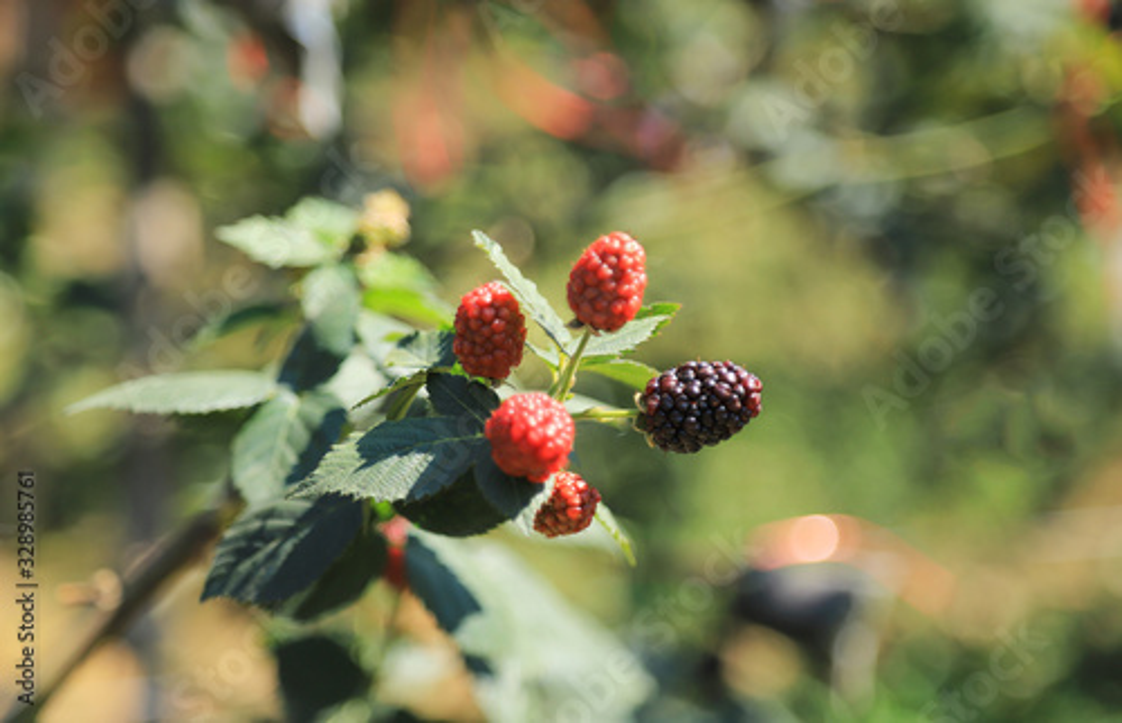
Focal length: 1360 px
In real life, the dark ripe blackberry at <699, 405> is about 2.5 centimetres long.
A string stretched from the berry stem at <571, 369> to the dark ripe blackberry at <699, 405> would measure 2.7 centimetres.
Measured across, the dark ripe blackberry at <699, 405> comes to 1.6 centimetres.
